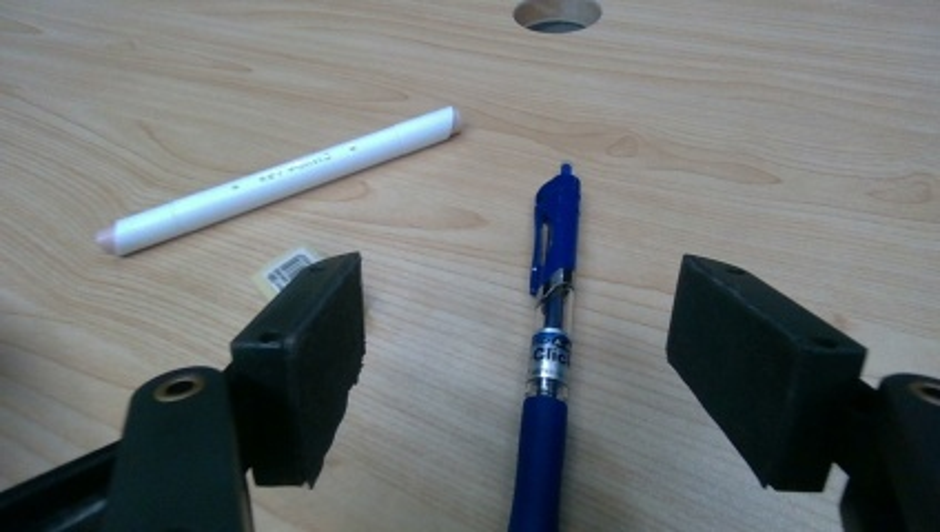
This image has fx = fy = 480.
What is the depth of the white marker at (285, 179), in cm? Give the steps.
Real size ~ 14.5 cm
Endpoints: (101, 245), (460, 117)
Apparent size = sqrt((460 - 101)**2 + (245 - 117)**2) = 381 px
Distance = focal length * real size / apparent size = 480 * 14.5 / 381 = 18.3 cm
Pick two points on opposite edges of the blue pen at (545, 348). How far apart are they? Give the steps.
Real size ~ 1.0 cm
Endpoints: (532, 347), (570, 350)
Apparent size = sqrt((570 - 532)**2 + (350 - 347)**2) = 38 px
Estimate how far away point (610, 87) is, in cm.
22.4
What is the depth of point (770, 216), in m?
0.169
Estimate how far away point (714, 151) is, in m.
0.192
